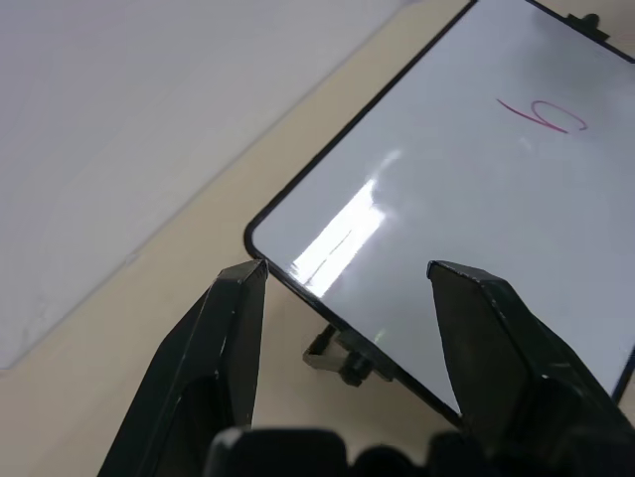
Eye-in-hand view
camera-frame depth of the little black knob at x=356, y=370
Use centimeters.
~17.1 cm.
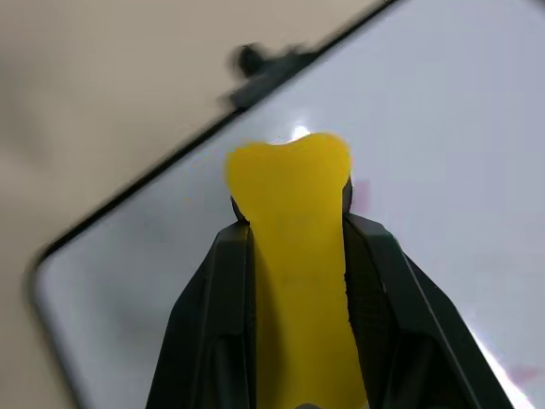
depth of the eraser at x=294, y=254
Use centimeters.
~9.3 cm.
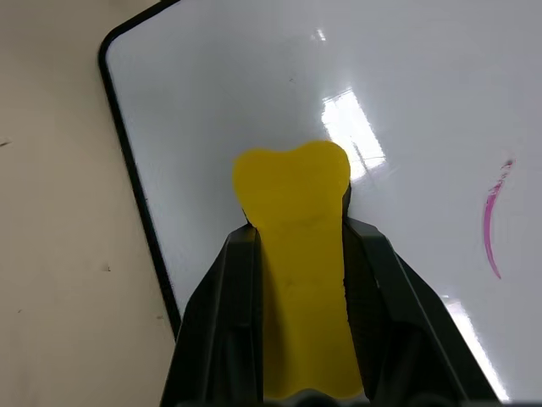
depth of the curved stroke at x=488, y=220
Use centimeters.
~10.1 cm.
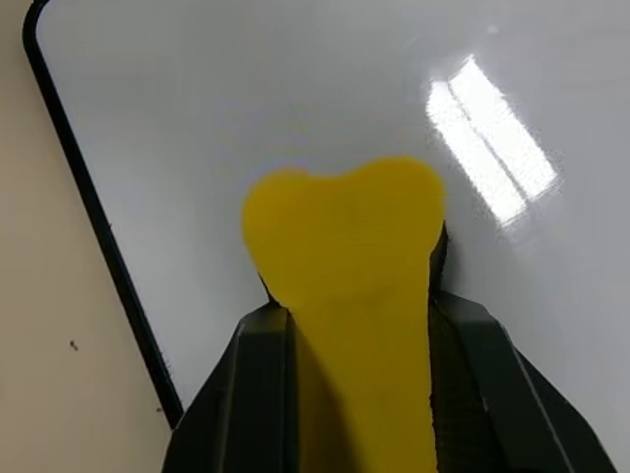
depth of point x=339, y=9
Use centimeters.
~11.8 cm.
